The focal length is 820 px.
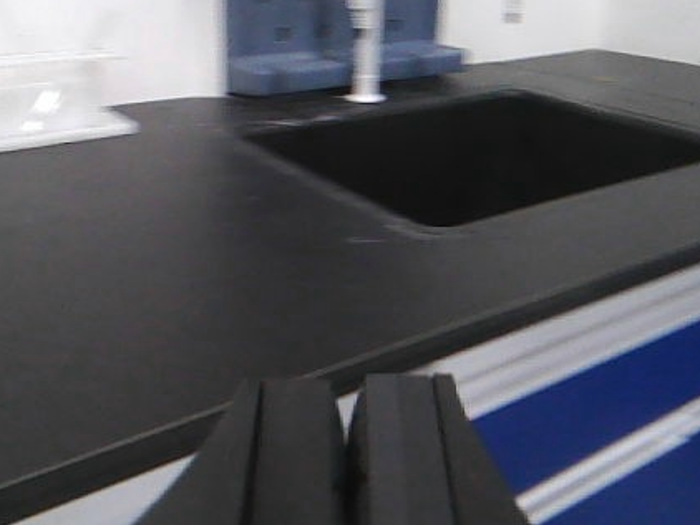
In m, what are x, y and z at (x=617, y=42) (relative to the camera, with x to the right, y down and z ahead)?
(0.492, -0.406, 1.491)

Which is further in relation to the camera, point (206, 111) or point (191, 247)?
point (206, 111)

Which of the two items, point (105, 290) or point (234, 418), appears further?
point (105, 290)

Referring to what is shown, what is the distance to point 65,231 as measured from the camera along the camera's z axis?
26.37 inches

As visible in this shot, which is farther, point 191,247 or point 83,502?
point 191,247

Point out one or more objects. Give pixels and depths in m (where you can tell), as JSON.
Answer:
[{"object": "clear rack", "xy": [27, 106]}, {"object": "black benchtop", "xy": [87, 297], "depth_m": 0.561}]

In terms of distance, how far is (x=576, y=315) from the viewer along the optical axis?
61.5 centimetres

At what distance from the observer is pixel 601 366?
684 mm

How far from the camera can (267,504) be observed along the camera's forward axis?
0.303ft

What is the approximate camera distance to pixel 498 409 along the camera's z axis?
62.2cm

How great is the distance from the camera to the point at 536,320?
1.866 ft

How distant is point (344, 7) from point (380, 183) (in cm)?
28.9

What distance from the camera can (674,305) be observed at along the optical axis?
71.8cm

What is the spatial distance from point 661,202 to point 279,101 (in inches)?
21.17

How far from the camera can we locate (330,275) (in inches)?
23.68

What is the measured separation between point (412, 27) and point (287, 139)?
386 millimetres

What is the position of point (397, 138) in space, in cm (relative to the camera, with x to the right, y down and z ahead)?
(6.5, -17.1, 110.9)
